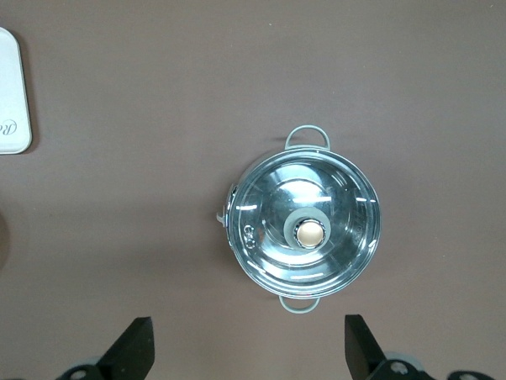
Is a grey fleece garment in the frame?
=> no
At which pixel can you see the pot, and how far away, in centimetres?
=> (305,231), 49 cm
